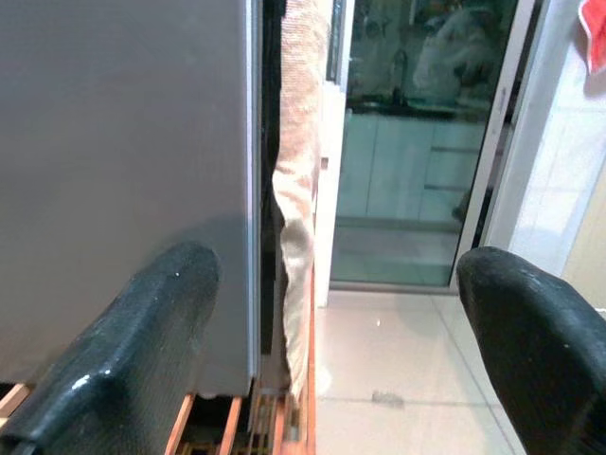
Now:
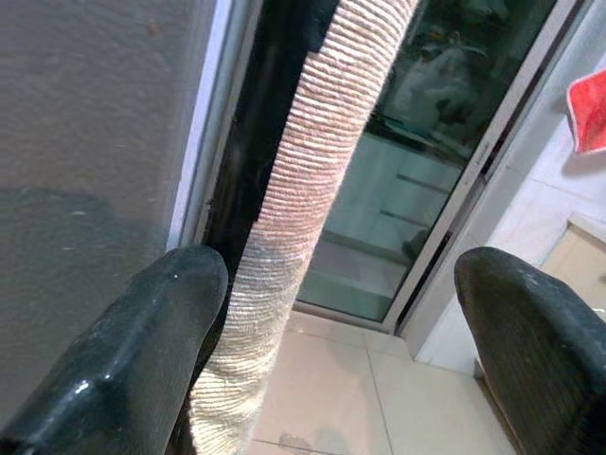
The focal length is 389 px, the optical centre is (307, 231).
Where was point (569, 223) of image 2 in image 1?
out of view
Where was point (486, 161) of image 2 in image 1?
[507, 106]
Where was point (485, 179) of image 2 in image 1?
[512, 123]
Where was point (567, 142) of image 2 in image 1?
[580, 64]
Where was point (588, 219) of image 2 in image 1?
out of view
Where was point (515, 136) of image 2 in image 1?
[529, 74]
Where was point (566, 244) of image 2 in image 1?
out of view
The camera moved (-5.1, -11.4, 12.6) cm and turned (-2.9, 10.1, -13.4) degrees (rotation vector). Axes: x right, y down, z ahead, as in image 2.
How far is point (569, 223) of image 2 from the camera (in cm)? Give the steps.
In image 1: out of view, so can't triangulate
Estimated depth: about 120.9 cm
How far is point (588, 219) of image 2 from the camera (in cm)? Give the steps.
In image 1: out of view, so can't triangulate
Estimated depth: about 118.4 cm
